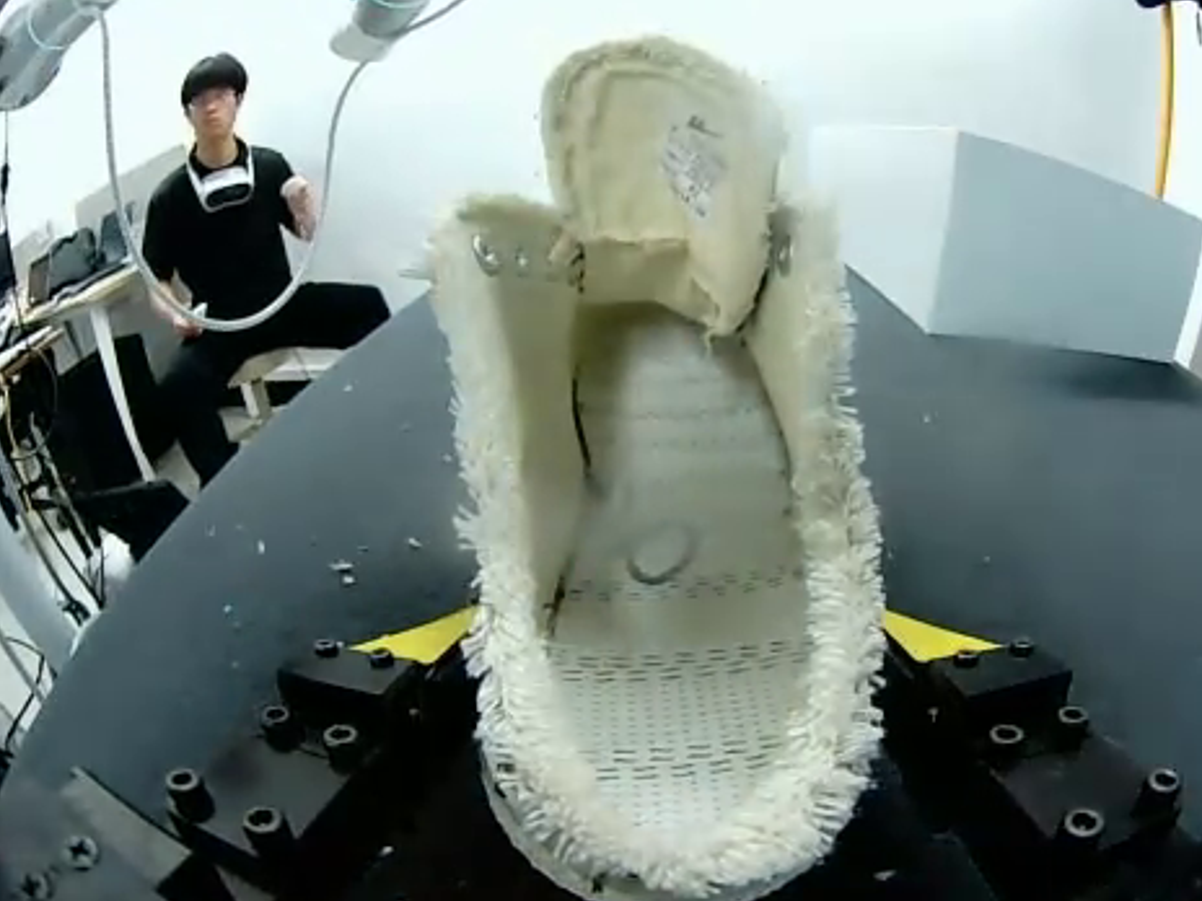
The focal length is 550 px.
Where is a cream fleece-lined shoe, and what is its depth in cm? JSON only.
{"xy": [669, 524], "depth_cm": 15.6}
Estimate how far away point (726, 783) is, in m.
0.089
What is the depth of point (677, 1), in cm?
118.9
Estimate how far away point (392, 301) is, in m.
1.582
